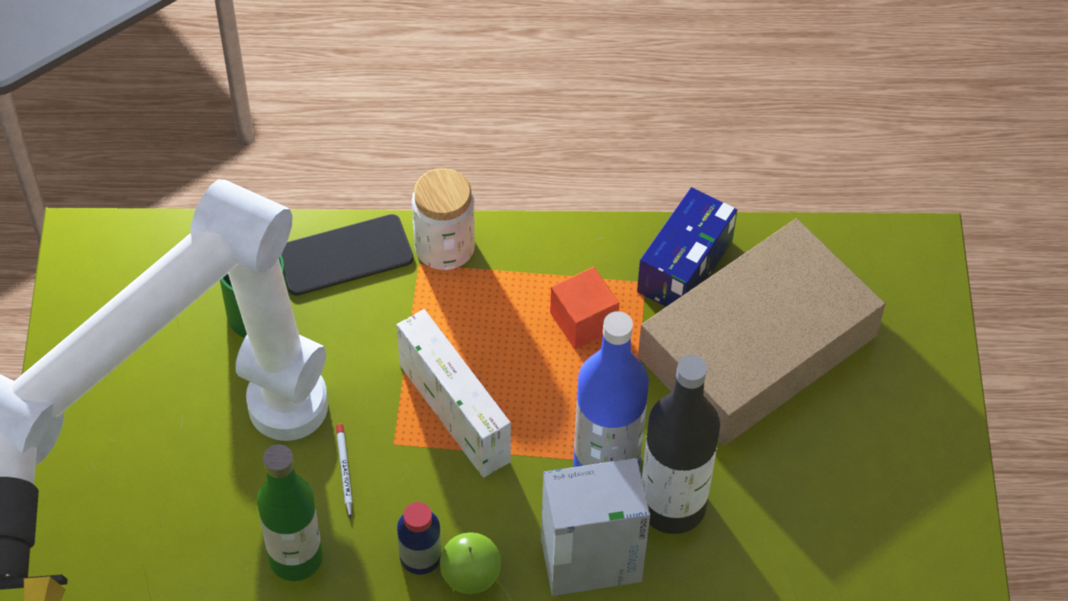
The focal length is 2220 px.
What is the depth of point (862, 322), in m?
2.57
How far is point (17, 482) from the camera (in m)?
2.13
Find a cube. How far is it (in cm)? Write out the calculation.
Location: (582, 306)
Edge pixels: (557, 324), (609, 289)
Size in pixels = √((609 − 557)² + (324 − 289)²) = 63 px
Actual size ≈ 7.5 cm
Distance from the camera = focal length × actual size / size in pixels = 2220 × 7.5 / 63 = 264.3 cm
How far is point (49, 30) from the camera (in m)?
3.25
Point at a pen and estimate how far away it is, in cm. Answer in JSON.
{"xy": [344, 467], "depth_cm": 252.1}
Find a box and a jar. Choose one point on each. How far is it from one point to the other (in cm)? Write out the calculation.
Box: at (454, 393), depth ≈ 247.8 cm
Jar: at (443, 219), depth ≈ 258.6 cm
Offset across the image ≈ 19.9 cm
Depth offset = 258.6 − 247.8 = 10.8 cm
Distance = √(offset across the image² + depth offset²) = √(19.9² + 10.8²) = 22.6 cm
